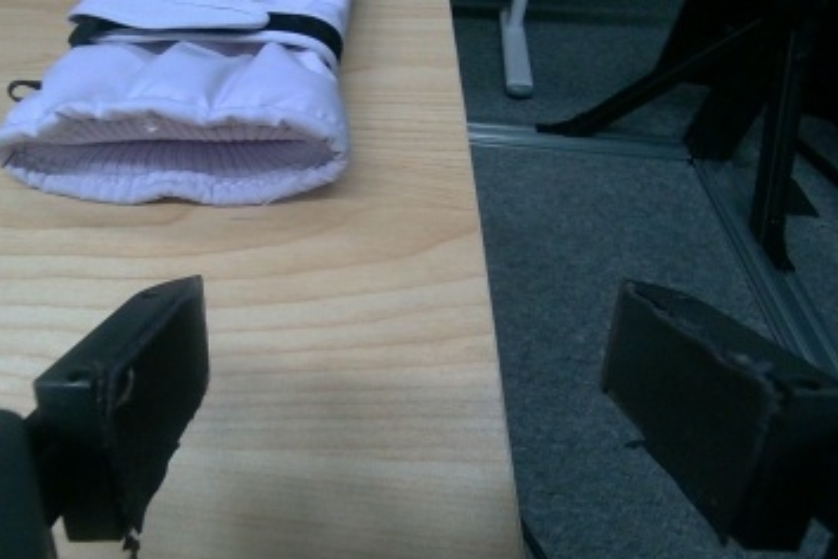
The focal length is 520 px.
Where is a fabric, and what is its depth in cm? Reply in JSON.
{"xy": [185, 110], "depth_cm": 15.2}
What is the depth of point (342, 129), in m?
0.159
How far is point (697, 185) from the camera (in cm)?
113.7
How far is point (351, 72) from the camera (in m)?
0.234
